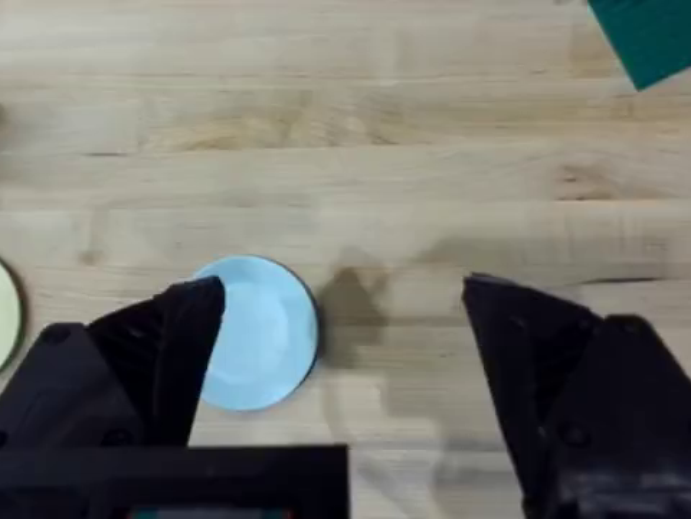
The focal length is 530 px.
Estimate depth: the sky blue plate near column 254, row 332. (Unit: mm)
Around 395 mm
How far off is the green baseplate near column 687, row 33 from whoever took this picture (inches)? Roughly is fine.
Around 15 in
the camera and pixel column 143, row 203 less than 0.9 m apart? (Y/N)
Y
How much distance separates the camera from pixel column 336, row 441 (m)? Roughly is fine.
Around 0.39 m
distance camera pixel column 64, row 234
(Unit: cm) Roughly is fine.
Around 42 cm
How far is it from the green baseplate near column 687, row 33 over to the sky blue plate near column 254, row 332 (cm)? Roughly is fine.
Around 38 cm
